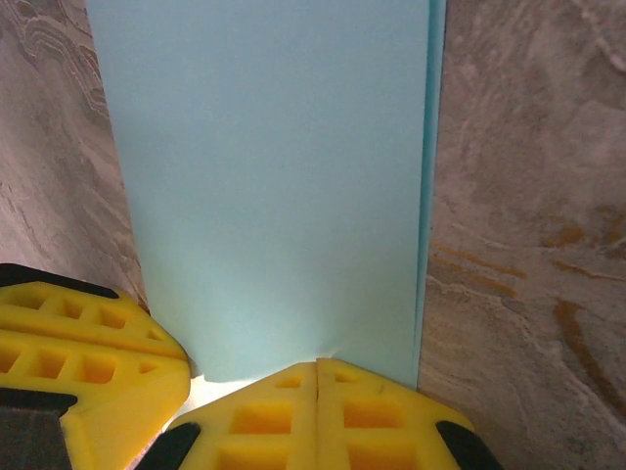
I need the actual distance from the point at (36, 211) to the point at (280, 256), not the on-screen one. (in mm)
approx 154 mm

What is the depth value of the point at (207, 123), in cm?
9.6 cm.

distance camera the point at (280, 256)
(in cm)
I'd estimate 9.3 cm.

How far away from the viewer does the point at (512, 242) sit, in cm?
The depth is 6.1 cm.

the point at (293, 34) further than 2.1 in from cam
yes

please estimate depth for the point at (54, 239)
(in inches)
It's roughly 6.9 in from the lens.

